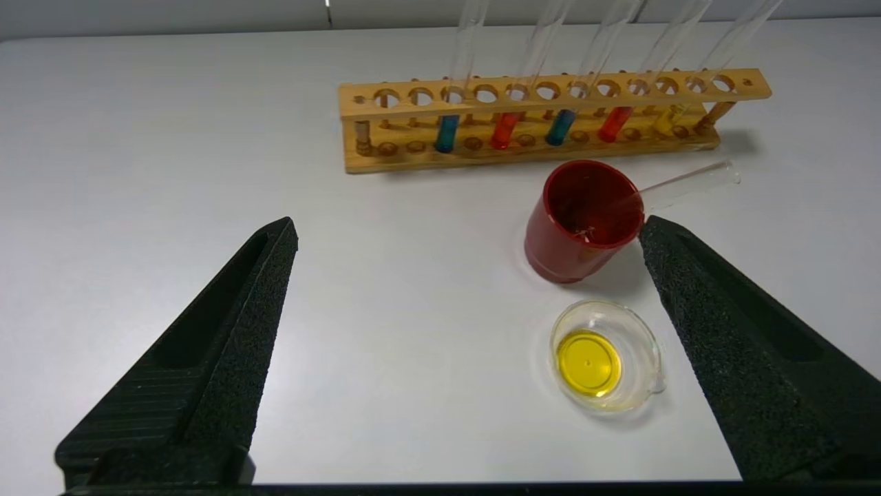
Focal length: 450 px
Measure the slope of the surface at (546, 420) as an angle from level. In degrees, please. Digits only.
0

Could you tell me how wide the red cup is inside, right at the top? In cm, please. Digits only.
8

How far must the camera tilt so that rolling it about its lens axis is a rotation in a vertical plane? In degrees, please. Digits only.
63

